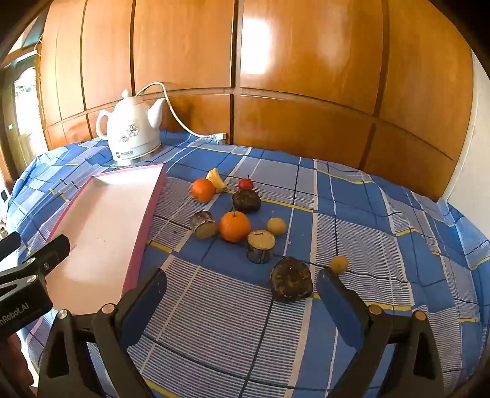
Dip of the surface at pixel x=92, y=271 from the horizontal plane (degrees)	1°
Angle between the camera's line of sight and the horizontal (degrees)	37°
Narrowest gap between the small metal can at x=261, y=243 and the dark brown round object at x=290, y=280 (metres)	0.020 m
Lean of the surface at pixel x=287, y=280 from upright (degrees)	75°
